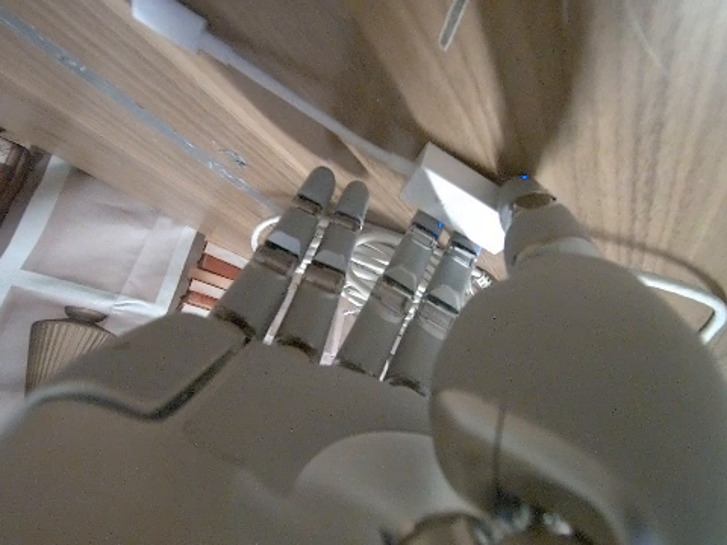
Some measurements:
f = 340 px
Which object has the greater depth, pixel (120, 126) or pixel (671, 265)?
Pixel (120, 126) lies farther out.
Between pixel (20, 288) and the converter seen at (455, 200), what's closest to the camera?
It's the converter seen at (455, 200).
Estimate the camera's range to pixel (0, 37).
Maybe 17.8cm.
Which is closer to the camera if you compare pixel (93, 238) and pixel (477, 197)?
Pixel (477, 197), by the look of it.
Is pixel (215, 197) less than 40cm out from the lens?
Yep
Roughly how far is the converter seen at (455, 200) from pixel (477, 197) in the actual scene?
roughly 0.8cm
